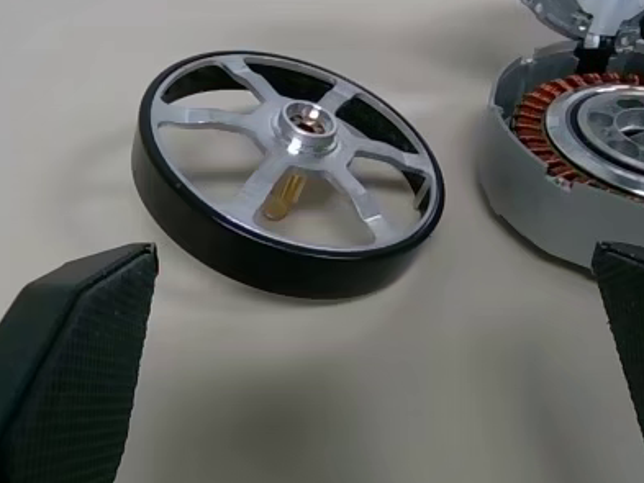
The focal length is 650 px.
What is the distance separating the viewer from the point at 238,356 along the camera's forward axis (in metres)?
0.15

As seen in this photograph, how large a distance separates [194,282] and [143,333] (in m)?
0.07

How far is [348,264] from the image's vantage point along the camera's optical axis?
0.493 ft

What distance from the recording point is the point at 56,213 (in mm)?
182

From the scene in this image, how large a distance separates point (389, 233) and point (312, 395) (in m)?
0.04

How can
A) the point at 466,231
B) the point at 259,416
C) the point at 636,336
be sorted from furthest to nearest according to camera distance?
the point at 466,231
the point at 259,416
the point at 636,336

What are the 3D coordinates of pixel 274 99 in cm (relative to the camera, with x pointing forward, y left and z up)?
(17.6, 1.3, 3.9)

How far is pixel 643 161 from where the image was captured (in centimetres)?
17.0

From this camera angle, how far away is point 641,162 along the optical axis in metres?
0.17

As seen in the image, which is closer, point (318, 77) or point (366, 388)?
point (366, 388)

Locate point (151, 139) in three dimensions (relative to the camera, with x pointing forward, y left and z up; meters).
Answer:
(0.152, 0.040, 0.024)

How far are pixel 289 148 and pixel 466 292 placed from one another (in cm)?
5.8

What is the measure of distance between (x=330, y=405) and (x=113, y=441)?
0.204 feet

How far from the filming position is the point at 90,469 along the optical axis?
0.248 feet

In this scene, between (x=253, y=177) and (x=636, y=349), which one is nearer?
(x=636, y=349)

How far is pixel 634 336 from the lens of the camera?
0.09 metres

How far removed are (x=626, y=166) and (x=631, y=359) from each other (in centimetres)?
9.3

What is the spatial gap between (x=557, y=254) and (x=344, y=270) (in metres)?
0.06

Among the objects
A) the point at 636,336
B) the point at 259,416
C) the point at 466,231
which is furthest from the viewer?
the point at 466,231

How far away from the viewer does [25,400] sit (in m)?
0.06

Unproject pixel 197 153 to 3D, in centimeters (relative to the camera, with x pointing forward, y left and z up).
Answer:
(20.2, 3.9, 2.7)

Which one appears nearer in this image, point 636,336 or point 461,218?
point 636,336

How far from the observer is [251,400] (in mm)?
138
